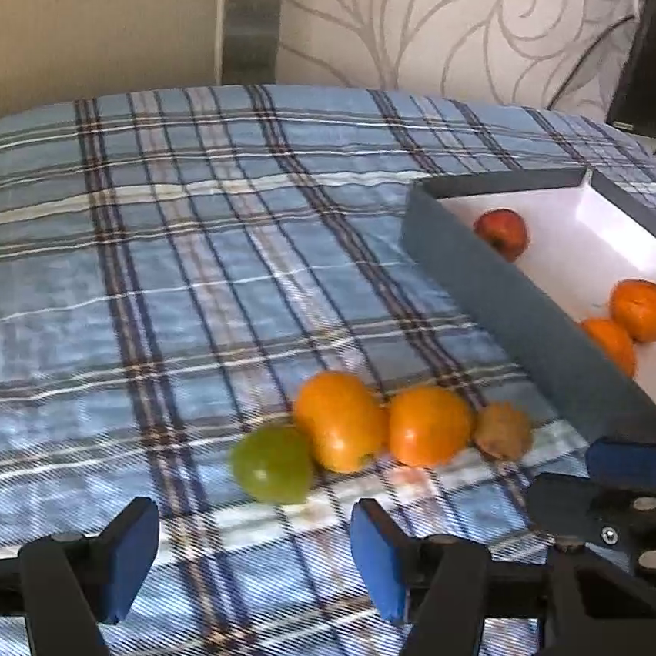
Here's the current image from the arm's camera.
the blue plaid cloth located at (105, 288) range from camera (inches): 10.7
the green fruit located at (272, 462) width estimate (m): 0.027
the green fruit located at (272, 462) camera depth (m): 0.191
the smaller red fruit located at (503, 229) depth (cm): 28.7
